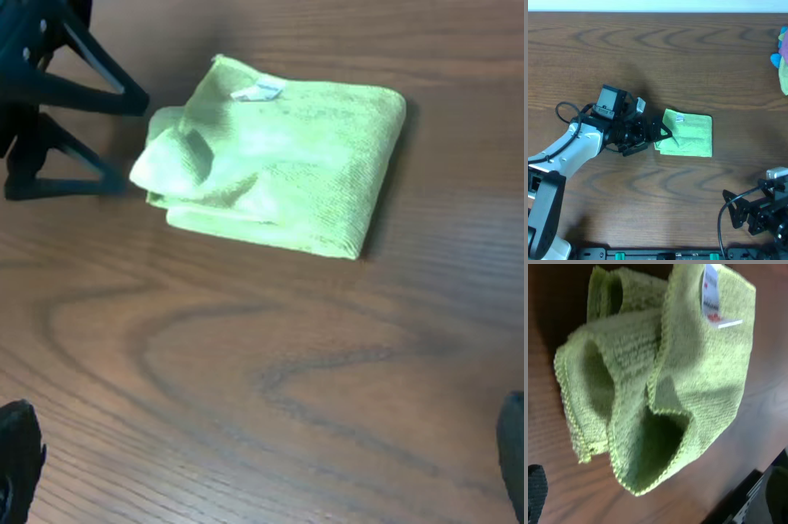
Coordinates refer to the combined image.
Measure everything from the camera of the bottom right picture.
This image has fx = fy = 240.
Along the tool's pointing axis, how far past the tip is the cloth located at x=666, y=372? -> 1.1 in
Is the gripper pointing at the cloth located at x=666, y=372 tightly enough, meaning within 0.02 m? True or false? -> false
